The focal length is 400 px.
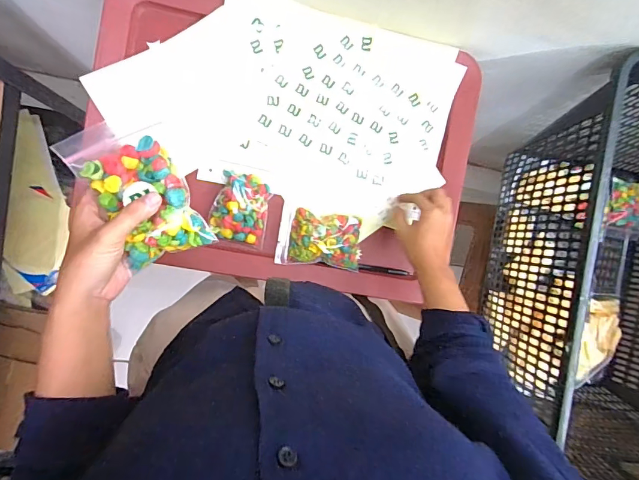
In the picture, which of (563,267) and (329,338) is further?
(563,267)

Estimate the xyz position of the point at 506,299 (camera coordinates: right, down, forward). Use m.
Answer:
(0.315, 0.100, 0.679)

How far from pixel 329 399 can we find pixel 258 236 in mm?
334

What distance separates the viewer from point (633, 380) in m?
0.82

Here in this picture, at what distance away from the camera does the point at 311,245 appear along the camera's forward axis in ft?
1.80

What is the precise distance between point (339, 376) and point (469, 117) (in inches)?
17.98

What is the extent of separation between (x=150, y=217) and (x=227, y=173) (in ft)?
0.72

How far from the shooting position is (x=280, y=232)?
55.3cm

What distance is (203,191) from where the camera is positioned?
561mm

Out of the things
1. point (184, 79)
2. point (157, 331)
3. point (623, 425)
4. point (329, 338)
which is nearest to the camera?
point (329, 338)

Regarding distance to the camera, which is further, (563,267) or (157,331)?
(563,267)

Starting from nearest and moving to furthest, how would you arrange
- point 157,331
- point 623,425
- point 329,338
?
point 329,338
point 157,331
point 623,425

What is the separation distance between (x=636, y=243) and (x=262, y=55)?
83.6cm

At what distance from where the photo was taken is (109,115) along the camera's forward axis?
51.6 centimetres

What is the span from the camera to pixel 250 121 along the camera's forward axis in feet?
1.83

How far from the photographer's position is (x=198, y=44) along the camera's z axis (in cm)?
55.2

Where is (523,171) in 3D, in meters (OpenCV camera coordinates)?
(0.365, -0.122, 0.722)

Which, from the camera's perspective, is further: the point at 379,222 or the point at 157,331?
the point at 379,222

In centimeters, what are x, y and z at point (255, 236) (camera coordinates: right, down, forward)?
(-8.9, -0.5, 55.8)

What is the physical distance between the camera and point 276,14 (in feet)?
1.79

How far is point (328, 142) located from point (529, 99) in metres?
0.43

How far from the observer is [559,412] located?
49.4 cm

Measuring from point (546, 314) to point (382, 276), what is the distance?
9.16 inches
